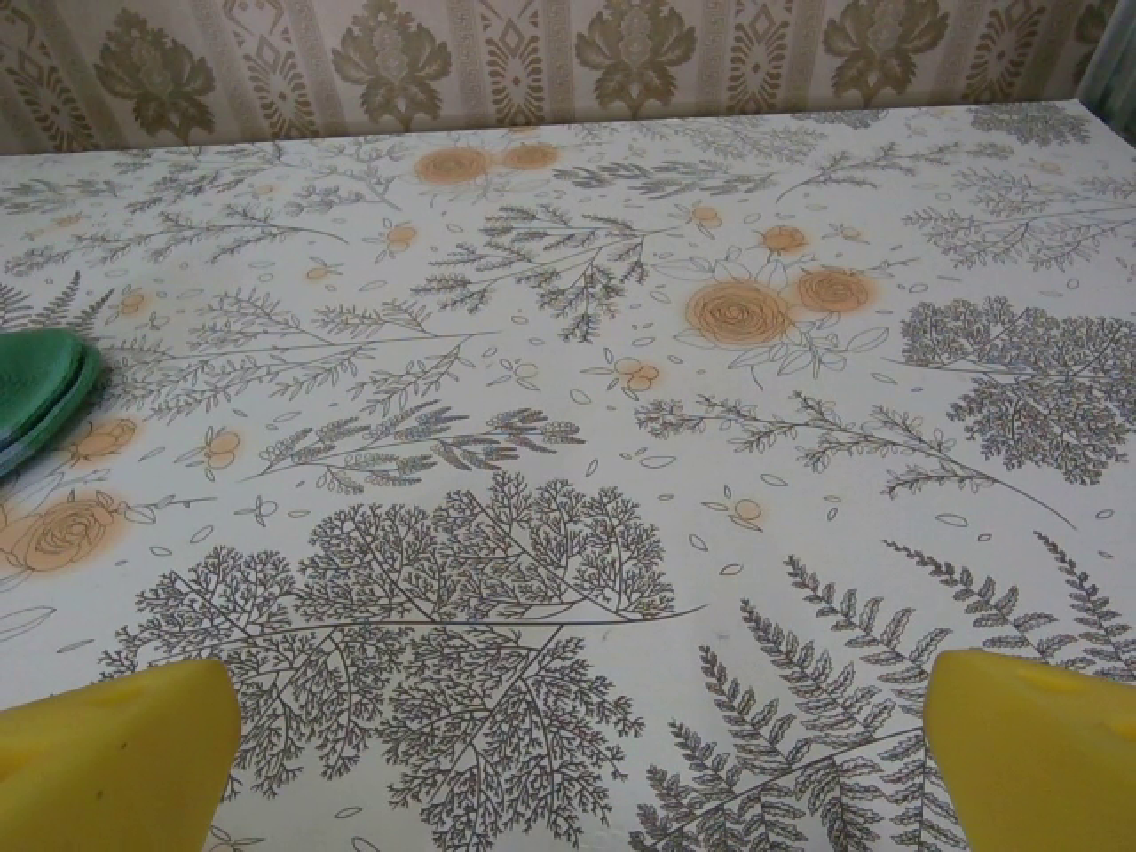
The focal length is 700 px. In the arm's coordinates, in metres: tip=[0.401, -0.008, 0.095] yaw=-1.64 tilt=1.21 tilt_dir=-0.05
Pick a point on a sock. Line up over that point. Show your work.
Sock: at (39, 391)
Spot straight below the gripper: (600, 842)
Offset right in the picture ≈ -0.188 m
Offset up in the picture ≈ 0.136 m
Picture right, in the arm's axes = (cos(yaw), sin(yaw)) = (cos(-1.64), sin(-1.64)) = (-0.069, -0.998)
Picture up, in the arm's axes = (-sin(yaw), cos(yaw)) = (0.998, -0.069)
Move = offset right · picture right + offset up · picture up = -0.188 · (-0.069, -0.998) + 0.136 · (0.998, -0.069) = (0.149, 0.178) m
Target = tip + move = (0.401, -0.008) + (0.149, 0.178) = (0.550, 0.170) m
Distance to move = √(0.149² + 0.178²) = 0.232 m
Lined up to begin with (within 0.02 m)? 0.232 ≥ 0.02, so no
